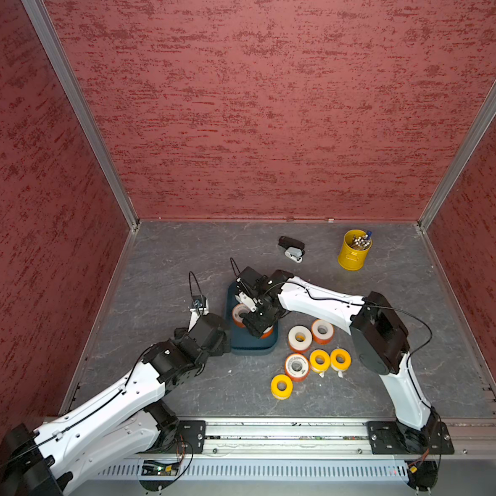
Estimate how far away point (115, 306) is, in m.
1.002
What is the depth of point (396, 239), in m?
1.183
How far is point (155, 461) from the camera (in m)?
0.742
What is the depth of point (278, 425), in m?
0.787
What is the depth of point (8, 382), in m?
0.666
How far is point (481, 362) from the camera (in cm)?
93.4
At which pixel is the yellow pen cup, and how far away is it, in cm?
(357, 244), 94.4 cm
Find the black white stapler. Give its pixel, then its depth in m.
(294, 251), 1.098 m
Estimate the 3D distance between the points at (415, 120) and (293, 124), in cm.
37.9
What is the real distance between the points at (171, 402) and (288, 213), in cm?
78.8
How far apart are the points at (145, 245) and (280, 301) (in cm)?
72.2
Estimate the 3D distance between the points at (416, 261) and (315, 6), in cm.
85.9
